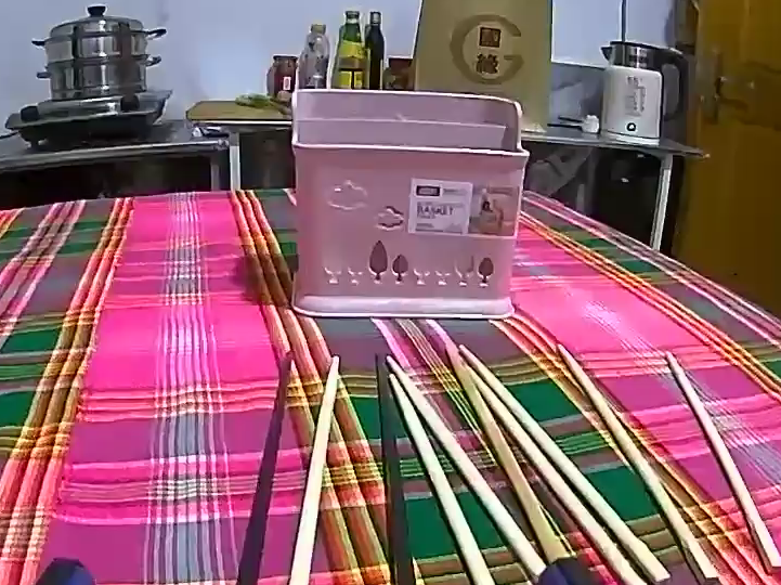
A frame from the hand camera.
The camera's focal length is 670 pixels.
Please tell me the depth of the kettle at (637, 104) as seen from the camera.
Roughly 126.5 cm
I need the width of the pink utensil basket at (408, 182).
Roughly 13.8 cm
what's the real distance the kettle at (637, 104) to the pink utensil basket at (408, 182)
Roughly 121.6 cm
